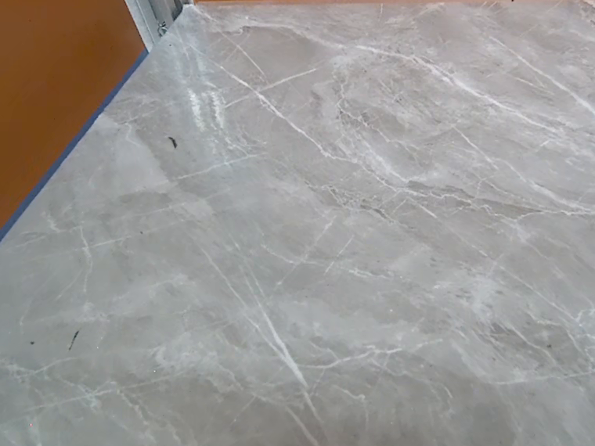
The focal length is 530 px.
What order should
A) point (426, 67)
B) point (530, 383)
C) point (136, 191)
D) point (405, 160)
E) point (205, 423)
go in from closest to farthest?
1. point (530, 383)
2. point (205, 423)
3. point (405, 160)
4. point (136, 191)
5. point (426, 67)

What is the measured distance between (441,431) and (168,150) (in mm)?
219

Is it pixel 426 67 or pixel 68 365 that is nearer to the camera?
pixel 68 365

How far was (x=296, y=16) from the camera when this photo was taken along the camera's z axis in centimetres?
40.4

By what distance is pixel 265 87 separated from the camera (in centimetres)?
34.8

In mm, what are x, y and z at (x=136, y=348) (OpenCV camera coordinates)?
(-68, 51, 234)

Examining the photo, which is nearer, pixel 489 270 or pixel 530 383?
pixel 530 383

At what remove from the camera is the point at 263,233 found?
0.861 ft

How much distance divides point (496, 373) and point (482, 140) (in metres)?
0.13

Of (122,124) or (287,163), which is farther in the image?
(122,124)

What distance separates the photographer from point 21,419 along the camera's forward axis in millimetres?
224

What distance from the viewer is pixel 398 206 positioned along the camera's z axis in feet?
0.83

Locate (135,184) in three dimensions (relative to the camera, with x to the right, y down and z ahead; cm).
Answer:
(-8.9, -2.0, 30.9)

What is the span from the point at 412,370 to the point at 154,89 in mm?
262

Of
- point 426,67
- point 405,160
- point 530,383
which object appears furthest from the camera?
point 426,67

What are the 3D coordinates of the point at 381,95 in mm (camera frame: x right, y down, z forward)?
(52, -71, 316)

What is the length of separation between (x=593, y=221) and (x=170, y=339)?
19.3 cm

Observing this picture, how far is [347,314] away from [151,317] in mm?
89

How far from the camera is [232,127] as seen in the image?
1.068 ft

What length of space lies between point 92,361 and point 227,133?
0.14 m

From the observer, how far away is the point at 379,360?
0.667 ft

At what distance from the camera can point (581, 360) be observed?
0.604 ft

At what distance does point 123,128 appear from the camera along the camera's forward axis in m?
0.35
